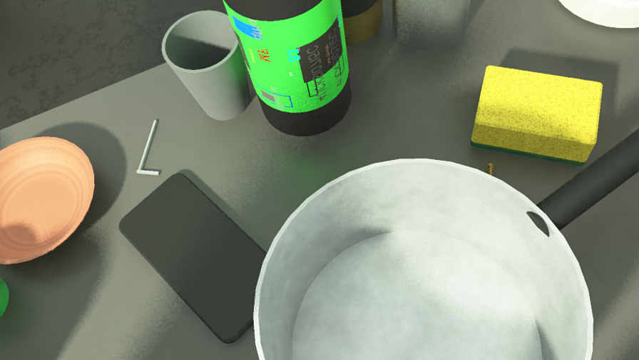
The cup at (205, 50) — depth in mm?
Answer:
Roughly 565 millimetres.
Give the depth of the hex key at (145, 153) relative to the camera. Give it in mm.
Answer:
Its depth is about 572 millimetres.
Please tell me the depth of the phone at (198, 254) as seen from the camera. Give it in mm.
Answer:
About 511 millimetres.
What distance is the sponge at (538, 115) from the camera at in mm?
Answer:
The sponge at (538, 115) sits about 498 millimetres away.
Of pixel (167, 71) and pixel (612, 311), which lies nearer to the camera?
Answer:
Should be pixel (612, 311).
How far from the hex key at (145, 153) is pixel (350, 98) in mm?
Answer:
Roughly 201 millimetres in a straight line.
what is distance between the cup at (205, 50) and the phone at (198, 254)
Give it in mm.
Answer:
It comes to 193 millimetres.
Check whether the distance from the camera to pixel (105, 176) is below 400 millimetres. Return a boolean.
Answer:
False
